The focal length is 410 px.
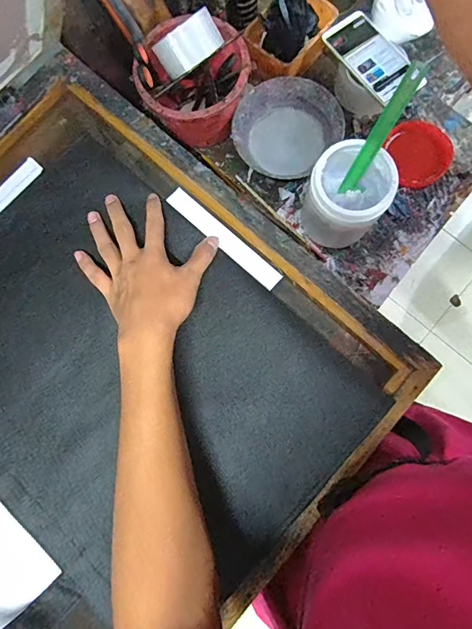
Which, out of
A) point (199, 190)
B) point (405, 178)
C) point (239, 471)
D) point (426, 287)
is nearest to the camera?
point (239, 471)

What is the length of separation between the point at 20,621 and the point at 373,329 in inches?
17.45

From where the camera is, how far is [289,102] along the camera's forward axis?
59.6 centimetres

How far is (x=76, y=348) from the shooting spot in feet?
1.490

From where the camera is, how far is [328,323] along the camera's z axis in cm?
45.6

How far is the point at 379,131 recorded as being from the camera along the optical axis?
1.501 ft

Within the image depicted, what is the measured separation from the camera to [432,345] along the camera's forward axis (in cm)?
136.4

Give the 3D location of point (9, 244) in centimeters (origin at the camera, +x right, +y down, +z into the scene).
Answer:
(-26.4, -8.2, 47.1)

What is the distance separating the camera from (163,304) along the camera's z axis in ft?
1.279

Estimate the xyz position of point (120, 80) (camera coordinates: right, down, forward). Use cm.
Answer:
(-17.3, -35.2, 58.9)

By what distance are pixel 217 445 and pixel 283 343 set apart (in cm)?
12.5

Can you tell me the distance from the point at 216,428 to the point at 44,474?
18.4 cm

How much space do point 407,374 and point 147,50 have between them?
52.1cm

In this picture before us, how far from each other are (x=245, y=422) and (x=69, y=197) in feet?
1.067

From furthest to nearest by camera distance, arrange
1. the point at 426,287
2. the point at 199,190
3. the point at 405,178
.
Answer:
1. the point at 426,287
2. the point at 405,178
3. the point at 199,190

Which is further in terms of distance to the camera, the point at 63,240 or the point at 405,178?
the point at 405,178

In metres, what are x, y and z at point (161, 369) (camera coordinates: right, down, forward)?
(-0.065, 0.048, 0.366)

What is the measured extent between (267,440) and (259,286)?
163mm

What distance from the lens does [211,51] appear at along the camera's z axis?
503 mm

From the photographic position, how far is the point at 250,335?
17.67 inches

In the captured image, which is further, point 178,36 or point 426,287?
point 426,287

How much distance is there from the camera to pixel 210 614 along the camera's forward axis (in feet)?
1.020

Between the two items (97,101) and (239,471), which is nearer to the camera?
(239,471)
